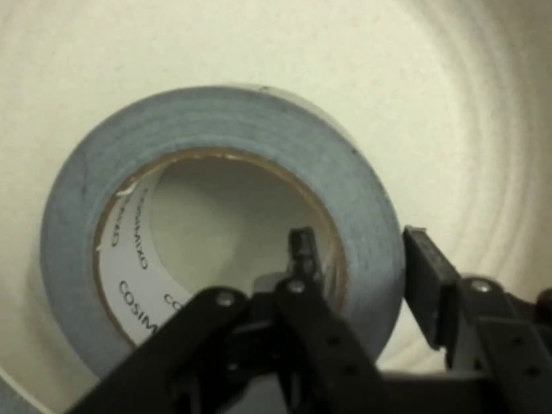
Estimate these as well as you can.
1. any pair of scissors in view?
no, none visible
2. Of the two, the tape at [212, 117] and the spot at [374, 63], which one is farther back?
The spot at [374, 63].
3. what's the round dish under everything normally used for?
serving or holding food
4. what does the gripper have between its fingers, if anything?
the side of a grey tape roll
